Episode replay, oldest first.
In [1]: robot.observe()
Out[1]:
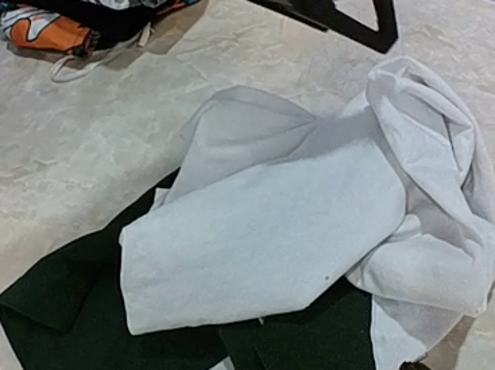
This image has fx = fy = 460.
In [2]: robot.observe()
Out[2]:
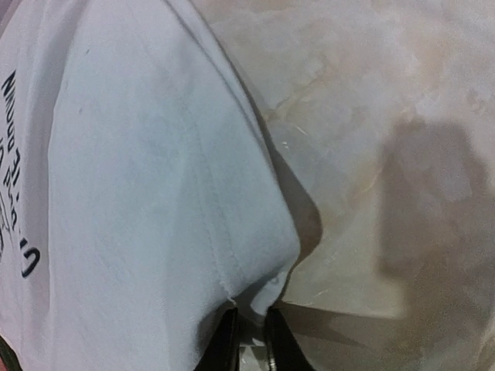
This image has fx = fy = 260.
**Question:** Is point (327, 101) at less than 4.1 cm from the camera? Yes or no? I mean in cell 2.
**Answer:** No.

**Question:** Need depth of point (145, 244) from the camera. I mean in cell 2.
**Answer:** Depth: 10.9 cm.

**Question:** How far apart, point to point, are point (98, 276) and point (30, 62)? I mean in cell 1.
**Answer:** My estimate is 33.7 cm.

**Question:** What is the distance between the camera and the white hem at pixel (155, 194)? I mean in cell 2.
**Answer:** Depth: 10.8 cm.

